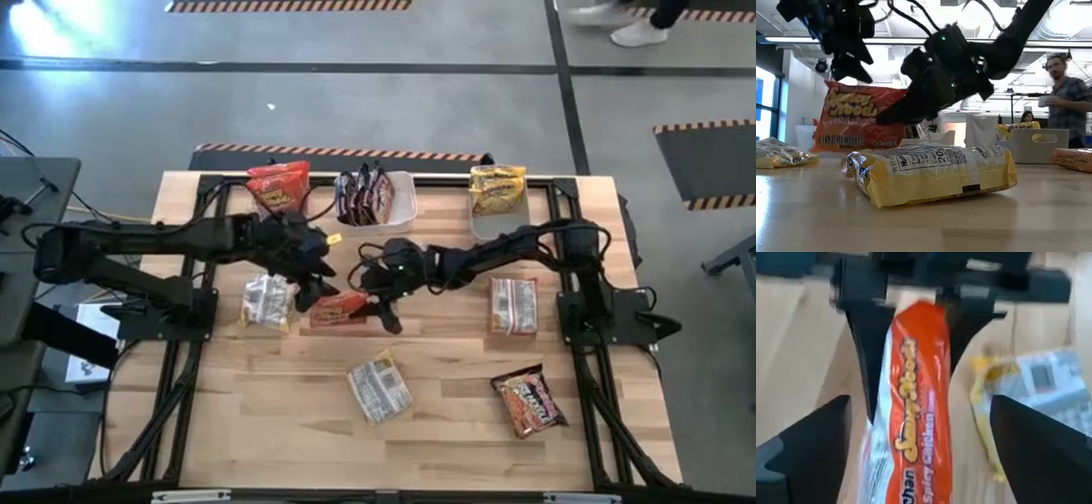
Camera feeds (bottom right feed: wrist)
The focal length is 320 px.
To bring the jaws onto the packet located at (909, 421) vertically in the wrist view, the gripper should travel 2 centimetres down.
